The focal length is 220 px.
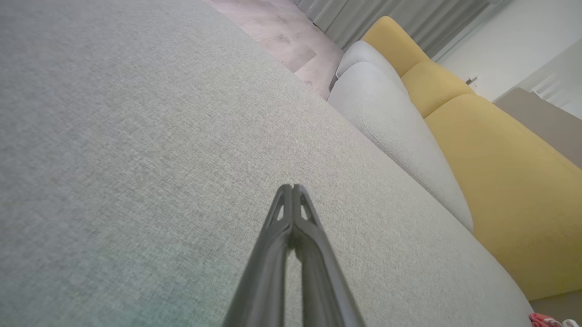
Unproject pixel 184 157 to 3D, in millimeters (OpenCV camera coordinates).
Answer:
(-72, -4, 150)

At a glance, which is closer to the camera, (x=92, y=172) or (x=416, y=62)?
(x=92, y=172)

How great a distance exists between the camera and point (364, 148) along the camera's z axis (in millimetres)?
356

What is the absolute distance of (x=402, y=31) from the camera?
243.3cm

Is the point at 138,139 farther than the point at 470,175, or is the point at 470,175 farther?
the point at 470,175

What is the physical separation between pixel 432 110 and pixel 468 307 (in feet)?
5.37

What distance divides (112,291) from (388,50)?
9.738 ft

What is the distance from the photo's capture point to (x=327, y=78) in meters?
1.93

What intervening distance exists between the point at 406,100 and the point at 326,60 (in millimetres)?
1341

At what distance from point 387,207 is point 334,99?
0.86 meters

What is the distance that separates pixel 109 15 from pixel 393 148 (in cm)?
61.5

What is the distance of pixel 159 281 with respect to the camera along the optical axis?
106mm

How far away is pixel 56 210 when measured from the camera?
0.10 metres

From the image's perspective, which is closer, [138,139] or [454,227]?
[138,139]

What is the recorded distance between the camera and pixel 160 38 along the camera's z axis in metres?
0.22

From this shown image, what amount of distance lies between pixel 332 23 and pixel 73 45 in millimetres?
3682

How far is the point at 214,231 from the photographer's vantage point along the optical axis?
13.4 cm

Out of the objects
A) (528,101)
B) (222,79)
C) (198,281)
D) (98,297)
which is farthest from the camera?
(528,101)

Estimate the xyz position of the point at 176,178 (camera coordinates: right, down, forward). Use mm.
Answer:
(-72, 9, 139)

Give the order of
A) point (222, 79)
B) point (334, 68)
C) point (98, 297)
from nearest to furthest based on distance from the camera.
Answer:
point (98, 297), point (222, 79), point (334, 68)

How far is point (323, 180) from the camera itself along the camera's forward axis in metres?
0.22

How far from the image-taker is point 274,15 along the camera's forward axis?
207.9cm

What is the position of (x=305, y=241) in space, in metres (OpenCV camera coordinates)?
(0.005, 0.025, 0.072)
